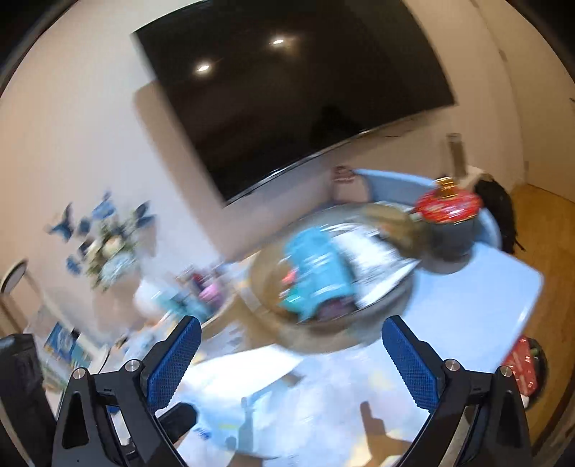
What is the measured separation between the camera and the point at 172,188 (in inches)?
19.86

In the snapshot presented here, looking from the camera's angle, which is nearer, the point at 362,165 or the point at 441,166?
the point at 362,165

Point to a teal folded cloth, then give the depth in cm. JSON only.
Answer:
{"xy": [316, 273], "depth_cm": 27.2}

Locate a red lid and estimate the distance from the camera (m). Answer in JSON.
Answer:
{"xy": [449, 212], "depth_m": 0.231}

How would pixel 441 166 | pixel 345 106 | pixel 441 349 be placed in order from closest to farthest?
1. pixel 441 349
2. pixel 345 106
3. pixel 441 166

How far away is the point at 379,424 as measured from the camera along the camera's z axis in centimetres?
15.9

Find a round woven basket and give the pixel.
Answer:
(297,326)

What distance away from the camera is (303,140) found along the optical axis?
476mm

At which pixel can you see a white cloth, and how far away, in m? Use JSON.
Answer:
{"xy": [370, 262], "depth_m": 0.263}

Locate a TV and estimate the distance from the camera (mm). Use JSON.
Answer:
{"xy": [288, 90], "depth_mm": 416}

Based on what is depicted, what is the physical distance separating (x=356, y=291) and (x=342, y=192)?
0.38m

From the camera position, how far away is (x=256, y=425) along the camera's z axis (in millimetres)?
209

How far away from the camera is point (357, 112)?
48.6 cm

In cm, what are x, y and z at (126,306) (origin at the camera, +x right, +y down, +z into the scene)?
(-53.1, 16.9, 56.3)

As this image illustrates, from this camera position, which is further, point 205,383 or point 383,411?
point 205,383

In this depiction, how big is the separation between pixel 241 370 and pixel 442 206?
32.2 cm

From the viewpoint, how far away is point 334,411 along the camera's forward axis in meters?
0.19

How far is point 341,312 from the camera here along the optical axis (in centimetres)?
25.6

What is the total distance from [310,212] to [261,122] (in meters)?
0.31

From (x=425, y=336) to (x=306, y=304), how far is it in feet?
0.52

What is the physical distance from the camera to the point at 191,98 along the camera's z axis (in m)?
0.36

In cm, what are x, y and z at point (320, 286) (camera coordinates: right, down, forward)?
(3.6, 3.7, 25.9)
